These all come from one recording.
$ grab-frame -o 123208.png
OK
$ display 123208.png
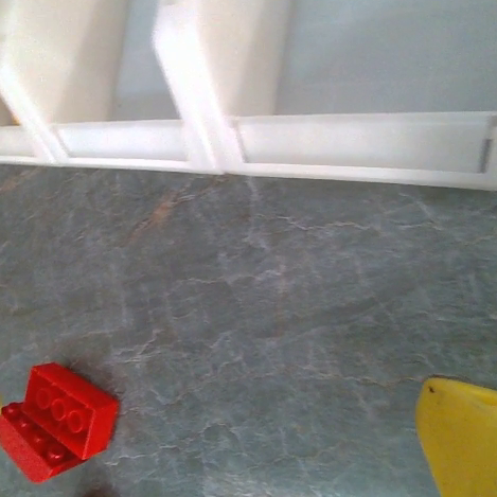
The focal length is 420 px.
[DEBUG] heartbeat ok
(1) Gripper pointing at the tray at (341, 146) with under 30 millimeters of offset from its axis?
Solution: no
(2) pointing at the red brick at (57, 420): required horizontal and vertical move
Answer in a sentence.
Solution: You point straight at the red brick at (57, 420) after moving 94 millimeters left and 138 millimeters down.
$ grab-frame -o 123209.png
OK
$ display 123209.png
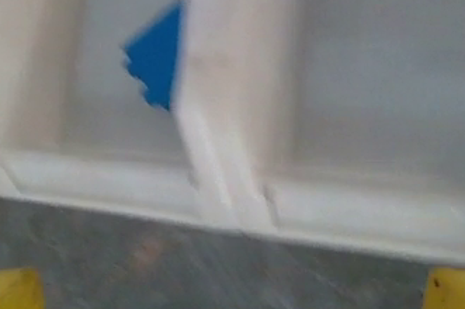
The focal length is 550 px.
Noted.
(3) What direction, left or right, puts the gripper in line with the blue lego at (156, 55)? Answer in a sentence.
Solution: Relative to the end effector, the blue lego at (156, 55) falls on the left.
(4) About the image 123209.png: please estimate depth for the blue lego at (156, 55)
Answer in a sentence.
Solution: The distance from the camera to the blue lego at (156, 55) comes out to 235 millimeters.
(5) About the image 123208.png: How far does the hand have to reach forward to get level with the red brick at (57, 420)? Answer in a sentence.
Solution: The fingertips would draw even with the red brick at (57, 420) after a forward move of 113 millimeters.
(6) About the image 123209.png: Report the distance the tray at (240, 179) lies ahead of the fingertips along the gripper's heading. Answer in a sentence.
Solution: The along-axis distance from the fingertips to the tray at (240, 179) works out to 89 millimeters.
